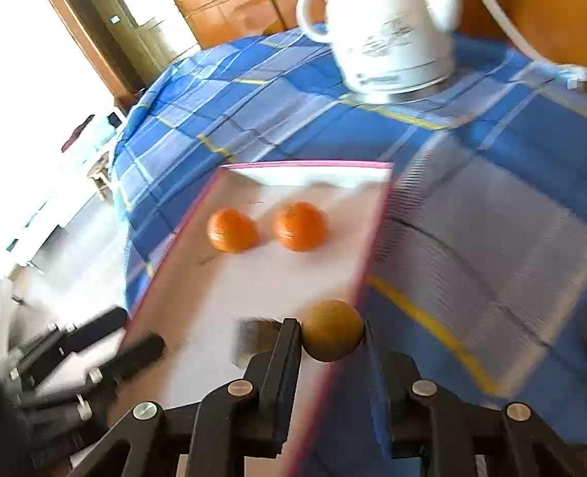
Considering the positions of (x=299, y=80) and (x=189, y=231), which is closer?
(x=189, y=231)

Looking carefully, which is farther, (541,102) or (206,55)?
(206,55)

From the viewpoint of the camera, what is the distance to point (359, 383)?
7.10 inches

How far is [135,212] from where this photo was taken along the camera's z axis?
1.356 feet

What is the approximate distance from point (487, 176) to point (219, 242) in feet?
0.778

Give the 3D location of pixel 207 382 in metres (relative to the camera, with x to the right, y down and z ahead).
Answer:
(-0.069, 0.111, 0.223)

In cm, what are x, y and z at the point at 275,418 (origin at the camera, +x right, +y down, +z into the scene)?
(-0.6, 4.6, 7.1)

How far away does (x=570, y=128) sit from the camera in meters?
0.216

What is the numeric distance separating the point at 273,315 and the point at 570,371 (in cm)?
21.6

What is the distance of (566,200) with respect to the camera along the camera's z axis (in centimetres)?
18.5

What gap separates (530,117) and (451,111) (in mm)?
89

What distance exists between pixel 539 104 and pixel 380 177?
22.0 cm

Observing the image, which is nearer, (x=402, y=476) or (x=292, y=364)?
(x=292, y=364)

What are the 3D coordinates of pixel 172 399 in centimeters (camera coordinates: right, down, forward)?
(-10.4, 13.2, 22.5)

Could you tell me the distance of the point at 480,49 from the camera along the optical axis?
1.129 feet

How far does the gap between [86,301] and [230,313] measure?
156.2 centimetres

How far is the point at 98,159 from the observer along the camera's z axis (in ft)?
6.012

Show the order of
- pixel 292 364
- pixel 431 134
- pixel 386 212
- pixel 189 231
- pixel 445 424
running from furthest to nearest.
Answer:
pixel 189 231, pixel 431 134, pixel 386 212, pixel 292 364, pixel 445 424

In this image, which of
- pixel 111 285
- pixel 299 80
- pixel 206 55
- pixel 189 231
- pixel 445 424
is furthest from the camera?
pixel 111 285

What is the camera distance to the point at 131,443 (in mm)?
56

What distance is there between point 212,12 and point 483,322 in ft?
4.268

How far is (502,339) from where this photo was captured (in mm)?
159

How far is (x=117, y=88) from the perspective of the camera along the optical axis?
6.998 ft
